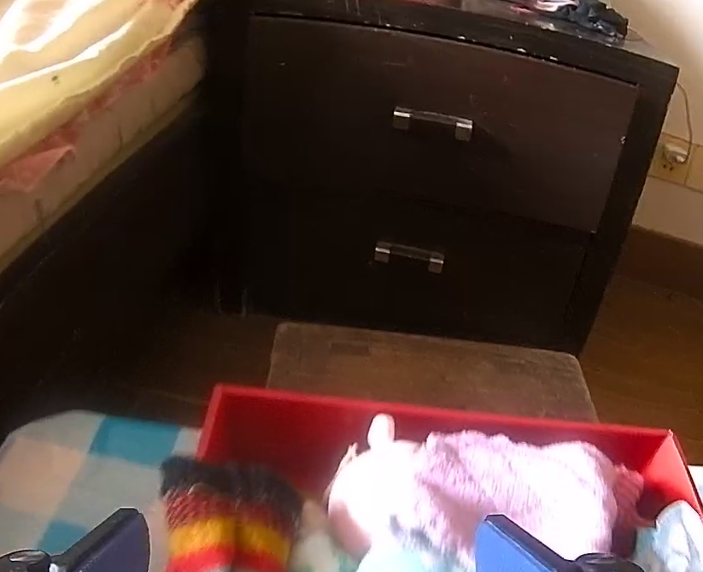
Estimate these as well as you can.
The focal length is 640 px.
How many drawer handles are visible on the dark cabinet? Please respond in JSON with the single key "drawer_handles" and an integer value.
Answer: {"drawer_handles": 2}
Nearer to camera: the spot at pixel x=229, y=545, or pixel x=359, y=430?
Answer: the spot at pixel x=229, y=545
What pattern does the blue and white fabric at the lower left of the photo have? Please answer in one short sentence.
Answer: The fabric has a checked pattern.
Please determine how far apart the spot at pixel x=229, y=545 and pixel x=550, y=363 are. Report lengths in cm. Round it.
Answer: 37 cm
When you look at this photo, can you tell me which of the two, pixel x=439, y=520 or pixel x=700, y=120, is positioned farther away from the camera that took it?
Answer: pixel x=700, y=120
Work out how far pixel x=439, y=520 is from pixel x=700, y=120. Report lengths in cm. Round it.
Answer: 107 cm
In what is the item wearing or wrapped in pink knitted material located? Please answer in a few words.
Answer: In the red box.
